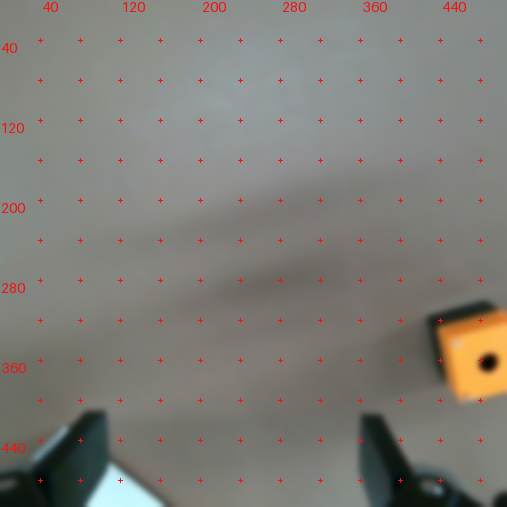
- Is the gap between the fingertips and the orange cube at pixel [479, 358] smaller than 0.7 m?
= yep
